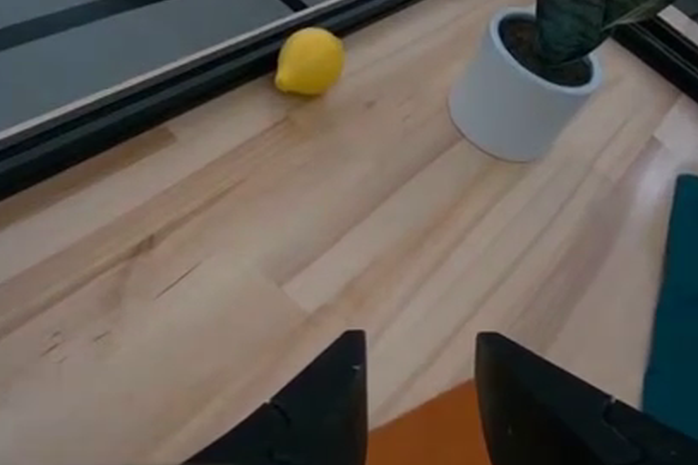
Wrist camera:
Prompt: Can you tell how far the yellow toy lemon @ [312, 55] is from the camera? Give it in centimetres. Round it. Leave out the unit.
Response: 39

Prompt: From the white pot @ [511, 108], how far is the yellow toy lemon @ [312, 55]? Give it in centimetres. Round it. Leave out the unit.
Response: 15

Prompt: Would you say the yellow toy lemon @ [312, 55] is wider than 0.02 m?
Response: Yes.

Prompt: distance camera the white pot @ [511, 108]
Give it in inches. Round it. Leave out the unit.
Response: 16

